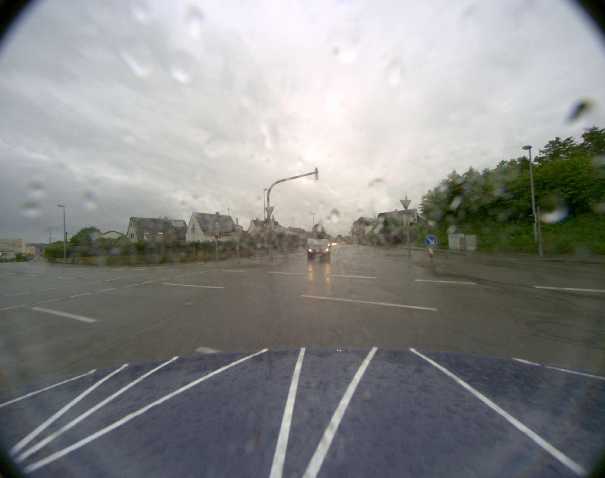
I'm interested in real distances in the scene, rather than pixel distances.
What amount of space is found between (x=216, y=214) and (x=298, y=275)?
44.7 meters

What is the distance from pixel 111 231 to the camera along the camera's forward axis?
5922cm

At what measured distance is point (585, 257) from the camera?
41.1 ft

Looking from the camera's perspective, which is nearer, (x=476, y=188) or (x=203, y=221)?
(x=476, y=188)

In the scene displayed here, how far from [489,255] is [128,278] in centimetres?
2350

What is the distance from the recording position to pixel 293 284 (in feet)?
25.4

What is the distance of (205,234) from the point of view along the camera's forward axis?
42.8 meters

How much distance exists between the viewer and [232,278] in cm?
940

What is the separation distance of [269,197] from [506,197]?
69.1 feet

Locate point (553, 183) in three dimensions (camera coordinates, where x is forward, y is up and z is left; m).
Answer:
(17.42, 4.72, -20.49)

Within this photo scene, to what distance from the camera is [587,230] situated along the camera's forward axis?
14.9 metres

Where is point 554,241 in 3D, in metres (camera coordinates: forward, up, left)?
(15.19, -0.02, -17.95)

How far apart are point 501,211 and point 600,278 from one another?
1602cm

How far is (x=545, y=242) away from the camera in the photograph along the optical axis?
1554cm

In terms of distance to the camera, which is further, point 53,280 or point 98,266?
point 98,266

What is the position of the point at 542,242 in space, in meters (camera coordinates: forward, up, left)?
(15.62, -0.09, -17.57)

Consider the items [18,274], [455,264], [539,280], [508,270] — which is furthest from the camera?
[18,274]

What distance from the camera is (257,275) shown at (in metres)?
9.84

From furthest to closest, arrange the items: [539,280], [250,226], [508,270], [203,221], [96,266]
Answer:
1. [250,226]
2. [203,221]
3. [96,266]
4. [508,270]
5. [539,280]

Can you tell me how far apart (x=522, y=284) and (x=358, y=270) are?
571 centimetres

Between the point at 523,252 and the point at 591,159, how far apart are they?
10147 millimetres

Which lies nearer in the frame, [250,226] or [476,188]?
[476,188]

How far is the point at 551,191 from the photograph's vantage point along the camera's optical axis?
57.2ft
